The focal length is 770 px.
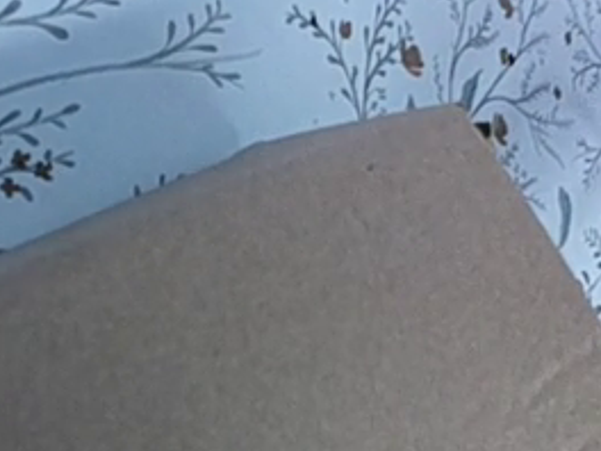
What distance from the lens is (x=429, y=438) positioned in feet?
0.345

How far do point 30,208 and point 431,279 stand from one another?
81 mm

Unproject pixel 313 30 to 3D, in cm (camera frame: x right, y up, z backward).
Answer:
(0.4, 5.5, -21.5)

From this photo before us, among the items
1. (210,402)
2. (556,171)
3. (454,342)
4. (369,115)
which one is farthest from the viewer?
(556,171)

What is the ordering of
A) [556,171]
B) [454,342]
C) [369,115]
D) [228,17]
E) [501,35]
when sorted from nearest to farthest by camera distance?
[454,342] < [228,17] < [369,115] < [501,35] < [556,171]

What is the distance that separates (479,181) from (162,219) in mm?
58

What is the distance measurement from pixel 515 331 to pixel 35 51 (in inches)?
4.26

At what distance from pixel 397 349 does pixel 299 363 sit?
0.016m

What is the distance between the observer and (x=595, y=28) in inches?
14.82

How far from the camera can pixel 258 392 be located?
0.095 meters

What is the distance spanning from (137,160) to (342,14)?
89 mm

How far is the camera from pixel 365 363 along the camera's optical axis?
0.104 m

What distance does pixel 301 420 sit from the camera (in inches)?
3.80

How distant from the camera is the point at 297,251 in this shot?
10.4cm

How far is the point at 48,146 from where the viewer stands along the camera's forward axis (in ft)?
0.500

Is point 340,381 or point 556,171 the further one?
point 556,171

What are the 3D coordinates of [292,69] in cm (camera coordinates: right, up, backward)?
(-0.2, 4.2, -20.7)

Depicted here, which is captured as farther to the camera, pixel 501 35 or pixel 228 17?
pixel 501 35

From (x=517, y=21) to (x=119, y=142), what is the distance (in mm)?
205

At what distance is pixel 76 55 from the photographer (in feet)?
0.523

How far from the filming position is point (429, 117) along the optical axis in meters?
0.129

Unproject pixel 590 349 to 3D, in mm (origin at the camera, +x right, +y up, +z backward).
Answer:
(49, -20, -124)
